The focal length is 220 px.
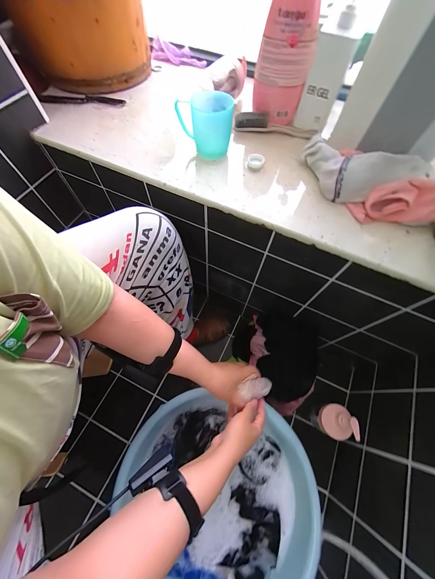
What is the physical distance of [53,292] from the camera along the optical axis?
0.785 feet

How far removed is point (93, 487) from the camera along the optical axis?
1.984 ft

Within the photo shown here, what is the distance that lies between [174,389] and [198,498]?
0.427 meters

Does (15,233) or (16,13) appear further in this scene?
(16,13)

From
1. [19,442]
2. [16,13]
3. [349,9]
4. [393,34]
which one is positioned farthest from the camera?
[16,13]

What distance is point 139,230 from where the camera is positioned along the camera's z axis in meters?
0.402

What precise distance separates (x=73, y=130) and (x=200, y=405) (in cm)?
76.3

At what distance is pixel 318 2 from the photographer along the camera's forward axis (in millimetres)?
374

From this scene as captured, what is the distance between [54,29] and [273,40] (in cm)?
46.5

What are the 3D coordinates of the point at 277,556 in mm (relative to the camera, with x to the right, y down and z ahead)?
(133, 586, 479)

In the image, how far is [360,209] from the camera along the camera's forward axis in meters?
0.414

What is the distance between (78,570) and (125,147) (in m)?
0.671

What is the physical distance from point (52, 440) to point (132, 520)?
0.460 ft

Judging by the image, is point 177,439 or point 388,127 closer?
point 388,127

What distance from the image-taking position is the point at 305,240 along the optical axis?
401 mm

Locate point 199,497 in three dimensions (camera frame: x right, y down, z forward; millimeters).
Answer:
(-25, 296, 311)

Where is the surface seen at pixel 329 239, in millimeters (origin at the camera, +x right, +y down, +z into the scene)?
(203, -91, 397)

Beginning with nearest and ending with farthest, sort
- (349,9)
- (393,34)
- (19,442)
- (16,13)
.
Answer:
1. (19,442)
2. (393,34)
3. (349,9)
4. (16,13)

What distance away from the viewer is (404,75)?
0.353m

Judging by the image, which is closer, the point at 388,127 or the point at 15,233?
the point at 15,233

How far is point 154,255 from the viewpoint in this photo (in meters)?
0.425

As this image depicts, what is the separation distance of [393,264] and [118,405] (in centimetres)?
94.2

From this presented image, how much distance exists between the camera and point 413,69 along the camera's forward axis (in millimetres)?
342
